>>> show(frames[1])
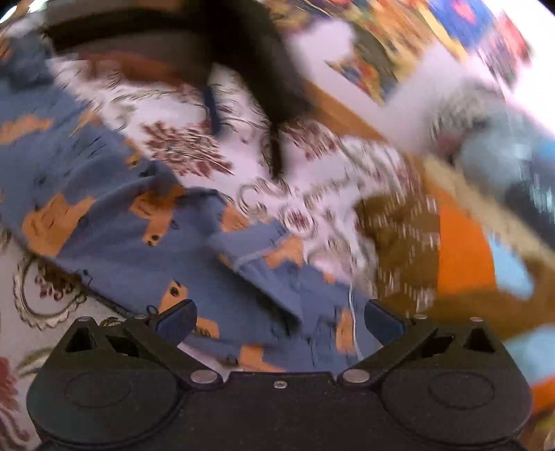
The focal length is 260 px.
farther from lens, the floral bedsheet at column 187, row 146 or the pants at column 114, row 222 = the floral bedsheet
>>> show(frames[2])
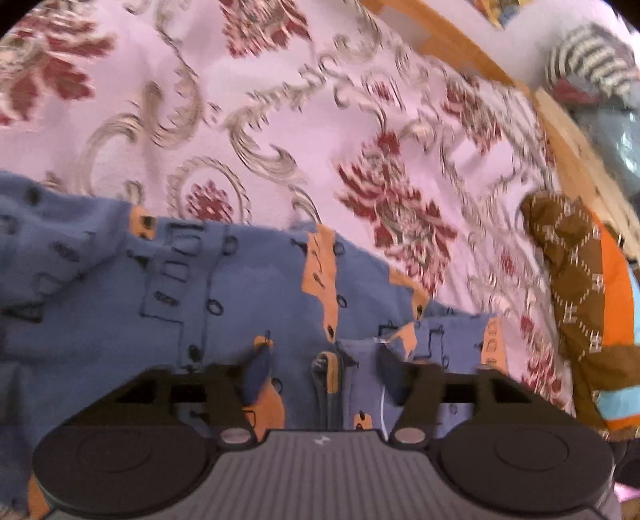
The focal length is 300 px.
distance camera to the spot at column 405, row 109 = 332 millimeters
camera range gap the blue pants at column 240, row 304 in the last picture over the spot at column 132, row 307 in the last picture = 39 millimeters
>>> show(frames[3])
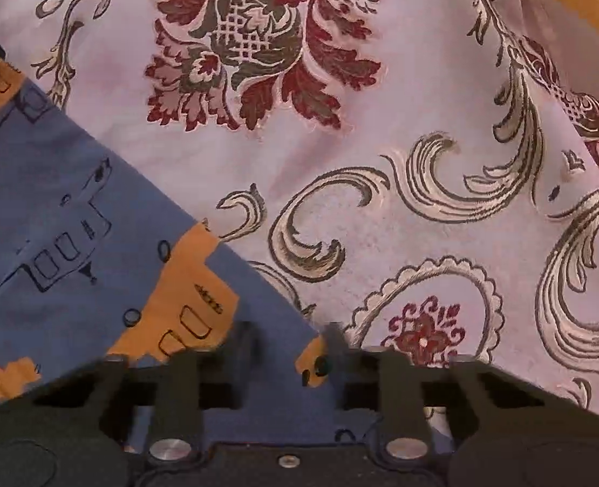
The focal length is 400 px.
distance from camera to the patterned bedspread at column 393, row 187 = 204 millimeters
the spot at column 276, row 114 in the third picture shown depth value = 213 millimeters
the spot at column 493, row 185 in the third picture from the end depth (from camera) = 429 millimeters
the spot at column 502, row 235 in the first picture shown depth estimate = 393 millimeters
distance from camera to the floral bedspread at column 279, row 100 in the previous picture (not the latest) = 251 millimeters
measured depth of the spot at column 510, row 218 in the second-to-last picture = 437 millimeters
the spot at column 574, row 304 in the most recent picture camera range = 155 millimeters
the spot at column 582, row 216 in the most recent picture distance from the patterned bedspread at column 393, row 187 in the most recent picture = 99 millimeters
